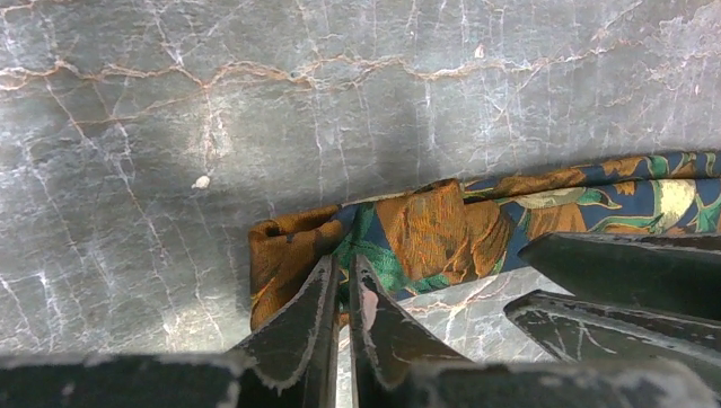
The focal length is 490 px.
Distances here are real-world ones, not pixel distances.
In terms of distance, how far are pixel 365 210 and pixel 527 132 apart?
90mm

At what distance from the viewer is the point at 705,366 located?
0.376 feet

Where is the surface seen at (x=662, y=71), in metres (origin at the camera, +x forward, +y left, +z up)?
(0.244, -0.150, 0.066)

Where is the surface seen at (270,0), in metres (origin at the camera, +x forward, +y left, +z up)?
(0.129, 0.024, 0.054)

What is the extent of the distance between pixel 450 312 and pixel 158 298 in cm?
12.0

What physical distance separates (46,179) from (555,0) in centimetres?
18.2

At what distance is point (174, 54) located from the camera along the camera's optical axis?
12.0cm

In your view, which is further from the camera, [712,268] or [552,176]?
[552,176]

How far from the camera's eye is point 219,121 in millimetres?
130

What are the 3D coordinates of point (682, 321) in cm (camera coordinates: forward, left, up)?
(11.8, -7.7, -2.8)

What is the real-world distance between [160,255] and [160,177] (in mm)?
22

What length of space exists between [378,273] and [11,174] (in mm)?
100

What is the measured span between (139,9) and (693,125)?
290mm

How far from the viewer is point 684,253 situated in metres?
0.131

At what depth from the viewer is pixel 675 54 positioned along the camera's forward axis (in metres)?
0.245

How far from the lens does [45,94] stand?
107 mm

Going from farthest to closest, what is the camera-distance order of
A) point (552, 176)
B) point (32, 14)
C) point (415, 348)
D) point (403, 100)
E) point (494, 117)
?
1. point (552, 176)
2. point (494, 117)
3. point (403, 100)
4. point (32, 14)
5. point (415, 348)

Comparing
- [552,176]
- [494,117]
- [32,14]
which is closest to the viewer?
[32,14]

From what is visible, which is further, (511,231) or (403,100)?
(511,231)

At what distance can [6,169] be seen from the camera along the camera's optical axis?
0.107m

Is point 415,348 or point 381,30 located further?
point 381,30

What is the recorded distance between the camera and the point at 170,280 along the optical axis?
0.135 m

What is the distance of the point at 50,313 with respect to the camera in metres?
0.120
